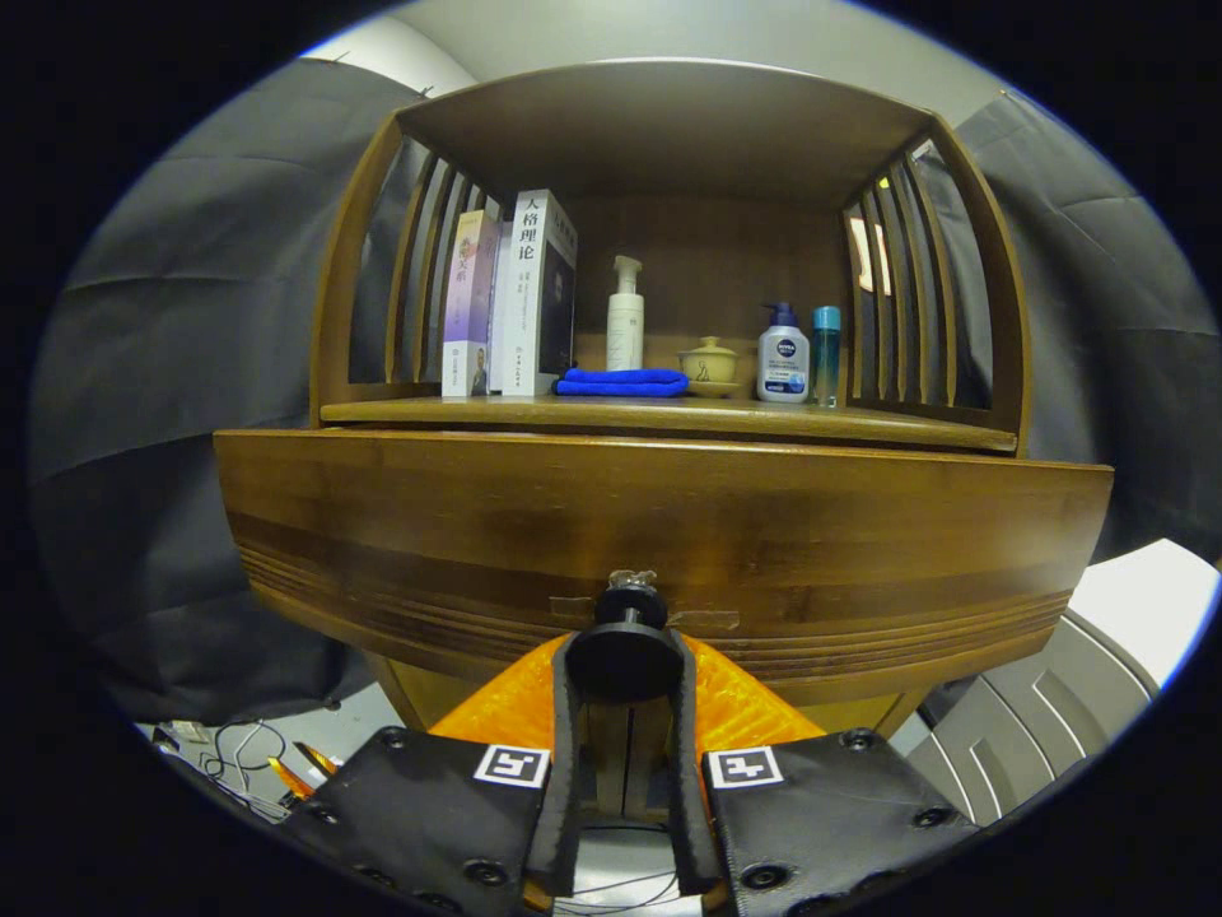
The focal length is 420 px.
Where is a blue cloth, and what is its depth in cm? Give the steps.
Pixel: (629, 383)
Edge pixels: (558, 382), (688, 382)
Size in the image = 688 - 558 = 130 px
Real size ≈ 13.2 cm
Distance from the camera = focal length · real size / size in the image = 420 · 13.2 / 130 = 42.6 cm
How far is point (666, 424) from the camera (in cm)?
23.3
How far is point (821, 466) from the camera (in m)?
0.137
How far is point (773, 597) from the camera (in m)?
0.152
